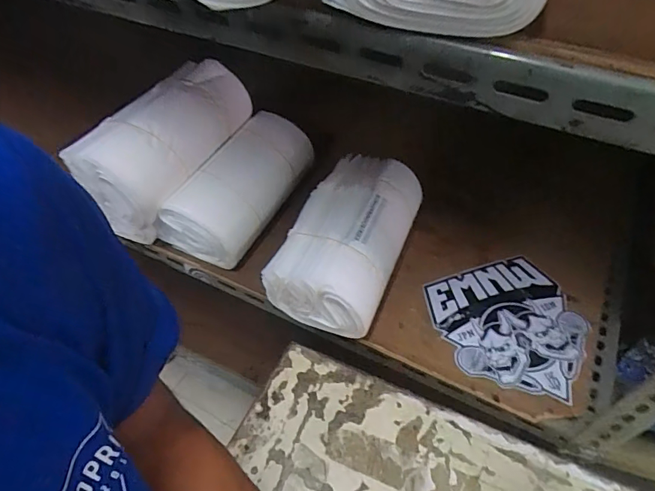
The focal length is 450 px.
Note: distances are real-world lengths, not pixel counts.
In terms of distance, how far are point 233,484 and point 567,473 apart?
387mm

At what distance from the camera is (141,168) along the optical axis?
1.936 ft

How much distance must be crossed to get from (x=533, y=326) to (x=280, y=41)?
1.556ft

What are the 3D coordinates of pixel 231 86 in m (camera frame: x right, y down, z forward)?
(-0.141, -0.235, 0.670)

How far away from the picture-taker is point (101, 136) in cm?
59.3

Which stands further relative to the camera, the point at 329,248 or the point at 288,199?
the point at 288,199

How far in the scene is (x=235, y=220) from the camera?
61.0 cm

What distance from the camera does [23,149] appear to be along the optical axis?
8.28 inches

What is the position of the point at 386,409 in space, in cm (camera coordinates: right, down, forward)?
(7.4, 20.6, 56.3)

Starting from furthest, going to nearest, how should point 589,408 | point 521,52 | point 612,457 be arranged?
point 612,457
point 589,408
point 521,52

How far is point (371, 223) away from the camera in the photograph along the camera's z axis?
0.578m

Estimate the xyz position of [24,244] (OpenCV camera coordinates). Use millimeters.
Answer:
(-152, 0, 232)

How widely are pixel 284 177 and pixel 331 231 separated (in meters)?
0.193

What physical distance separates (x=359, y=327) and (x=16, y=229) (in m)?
0.390

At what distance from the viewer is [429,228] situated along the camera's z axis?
716 millimetres

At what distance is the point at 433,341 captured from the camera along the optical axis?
1.898 feet

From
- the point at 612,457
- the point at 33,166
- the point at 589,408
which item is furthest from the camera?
the point at 612,457

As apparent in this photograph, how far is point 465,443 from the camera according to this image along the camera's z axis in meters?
0.533

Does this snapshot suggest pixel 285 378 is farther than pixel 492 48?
Yes

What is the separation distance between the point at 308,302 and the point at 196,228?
0.601ft

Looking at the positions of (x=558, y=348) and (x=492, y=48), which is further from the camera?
(x=558, y=348)

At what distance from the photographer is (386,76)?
325mm

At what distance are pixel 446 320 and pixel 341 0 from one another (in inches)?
16.81
